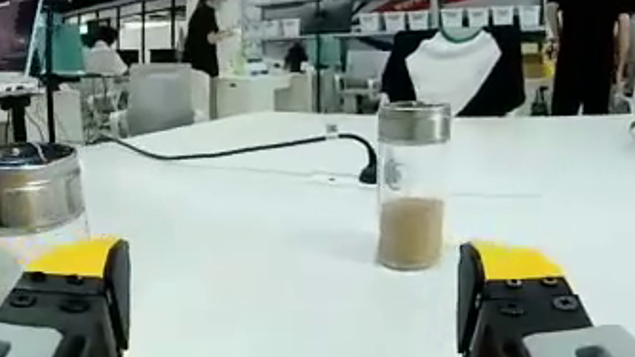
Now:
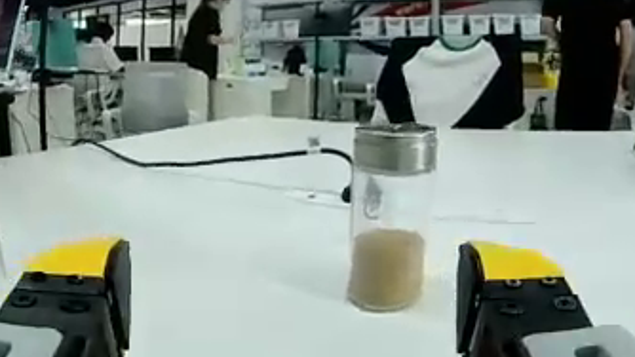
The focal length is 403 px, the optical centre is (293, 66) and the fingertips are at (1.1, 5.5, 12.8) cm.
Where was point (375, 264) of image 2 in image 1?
[399, 229]
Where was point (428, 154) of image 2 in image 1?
[444, 126]
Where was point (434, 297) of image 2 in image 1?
[451, 260]
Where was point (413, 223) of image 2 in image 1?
[432, 191]
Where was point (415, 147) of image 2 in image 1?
[432, 119]
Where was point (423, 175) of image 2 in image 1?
[440, 145]
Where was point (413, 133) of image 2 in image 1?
[430, 107]
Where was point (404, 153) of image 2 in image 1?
[423, 124]
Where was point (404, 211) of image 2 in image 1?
[423, 181]
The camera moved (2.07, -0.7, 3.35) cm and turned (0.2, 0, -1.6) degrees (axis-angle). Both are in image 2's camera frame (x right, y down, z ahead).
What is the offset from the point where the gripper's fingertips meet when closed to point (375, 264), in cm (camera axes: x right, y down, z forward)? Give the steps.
Match in image 1: (399, 229)
Lens distortion: too large to triangulate
Estimated depth ~ 23.1 cm
Right of the camera ~ 5.3 cm
Down from the camera ~ 12.7 cm
Offset = (right, down, depth) - fingertips = (5.3, 12.7, 23.1) - (1.1, 5.5, 12.8) = (4.2, 7.2, 10.3) cm
Would the fingertips close on that exact spot? no
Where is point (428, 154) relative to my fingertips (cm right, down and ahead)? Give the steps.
Match in image 1: (444, 126)
Lens distortion: small
Corrected for the turn = (444, 126) rotated by (-0.2, 0, 1.6) degrees = (442, 132)
Shift in y = 132 - 154 = -22 px
Pixels from centre = 132 - 66 = 66 px
Depth = (focal length * move down - pixels from centre * move ahead) / shift = (403 * (-0.7) - 66 * 3.35) / (-22) = (-282.1 - 221.1) / (-22) = -503.2 / (-22) = 22.9 cm
Right of the camera ~ 8.2 cm
Down from the camera ~ 5.3 cm
Offset = (right, down, depth) - fingertips = (8.2, 5.3, 22.9) - (1.1, 5.5, 12.8) = (7.1, -0.2, 10.1) cm
Would the fingertips close on that exact spot? no
